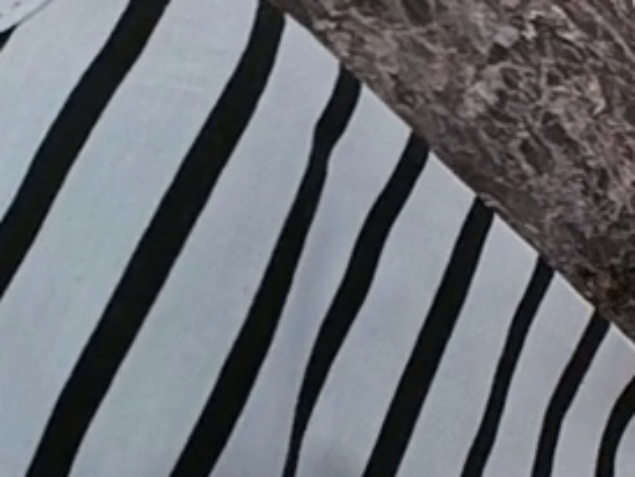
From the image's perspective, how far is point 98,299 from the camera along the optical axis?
107 mm

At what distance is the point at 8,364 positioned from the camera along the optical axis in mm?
99

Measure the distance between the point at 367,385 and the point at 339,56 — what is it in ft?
0.191

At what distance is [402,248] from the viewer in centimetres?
13.6

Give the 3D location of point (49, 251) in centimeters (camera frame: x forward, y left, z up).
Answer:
(10.5, 3.7, -0.1)

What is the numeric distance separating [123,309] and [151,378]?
11 mm

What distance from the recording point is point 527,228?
0.157 meters

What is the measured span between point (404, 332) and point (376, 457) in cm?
2.1

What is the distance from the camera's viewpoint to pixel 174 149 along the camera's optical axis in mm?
117

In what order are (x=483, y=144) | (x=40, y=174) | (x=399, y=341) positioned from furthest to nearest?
(x=483, y=144) → (x=399, y=341) → (x=40, y=174)

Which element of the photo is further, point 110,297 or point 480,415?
point 480,415

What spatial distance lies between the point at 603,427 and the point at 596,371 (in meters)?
0.011

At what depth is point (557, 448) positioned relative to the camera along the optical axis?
14.5 centimetres

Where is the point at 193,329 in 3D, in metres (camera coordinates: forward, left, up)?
(0.113, 0.018, -0.013)

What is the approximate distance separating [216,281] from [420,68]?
0.063m

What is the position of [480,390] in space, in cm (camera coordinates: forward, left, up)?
(13.8, -2.9, -2.6)

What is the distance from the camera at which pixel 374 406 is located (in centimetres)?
12.7

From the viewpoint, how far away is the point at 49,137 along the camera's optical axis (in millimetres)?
108

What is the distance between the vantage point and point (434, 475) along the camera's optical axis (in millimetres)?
129

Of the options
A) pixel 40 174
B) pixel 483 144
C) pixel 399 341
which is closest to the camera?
pixel 40 174

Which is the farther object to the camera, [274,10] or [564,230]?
[564,230]

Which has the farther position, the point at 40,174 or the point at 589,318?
the point at 589,318

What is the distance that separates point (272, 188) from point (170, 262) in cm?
2.1
